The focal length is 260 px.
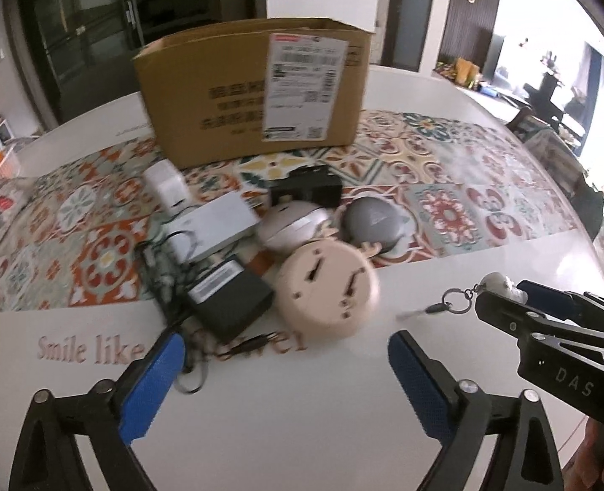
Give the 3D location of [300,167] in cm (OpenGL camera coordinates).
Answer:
(-0.1, 8.8, -28.5)

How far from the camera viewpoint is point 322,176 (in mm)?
239

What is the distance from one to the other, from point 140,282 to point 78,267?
9.6cm

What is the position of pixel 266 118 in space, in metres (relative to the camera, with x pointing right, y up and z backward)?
(-0.036, 0.137, -0.253)

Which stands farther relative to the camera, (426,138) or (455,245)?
(426,138)

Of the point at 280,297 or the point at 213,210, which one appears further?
the point at 213,210

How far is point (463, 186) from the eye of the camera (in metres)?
0.291

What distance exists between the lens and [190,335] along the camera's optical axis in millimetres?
168

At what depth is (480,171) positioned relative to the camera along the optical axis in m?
0.320

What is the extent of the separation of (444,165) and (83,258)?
18.28 inches

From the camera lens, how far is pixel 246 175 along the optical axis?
10.84 inches

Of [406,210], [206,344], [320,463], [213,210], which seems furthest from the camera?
[406,210]

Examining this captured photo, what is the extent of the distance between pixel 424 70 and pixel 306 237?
9.833 ft

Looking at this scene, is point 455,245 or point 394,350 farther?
point 455,245

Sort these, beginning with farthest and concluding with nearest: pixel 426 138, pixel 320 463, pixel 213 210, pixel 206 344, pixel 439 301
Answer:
pixel 426 138, pixel 213 210, pixel 439 301, pixel 206 344, pixel 320 463

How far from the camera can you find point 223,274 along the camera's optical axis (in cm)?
17.3

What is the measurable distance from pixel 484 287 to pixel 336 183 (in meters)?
0.153

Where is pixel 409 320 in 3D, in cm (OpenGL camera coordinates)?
(8.7, -5.9, -19.0)

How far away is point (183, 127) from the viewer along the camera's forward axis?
0.235 metres

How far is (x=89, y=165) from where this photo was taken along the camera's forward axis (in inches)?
11.97

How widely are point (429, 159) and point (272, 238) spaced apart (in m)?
0.260

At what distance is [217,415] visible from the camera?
0.144 m

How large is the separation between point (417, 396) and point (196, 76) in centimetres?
28.3
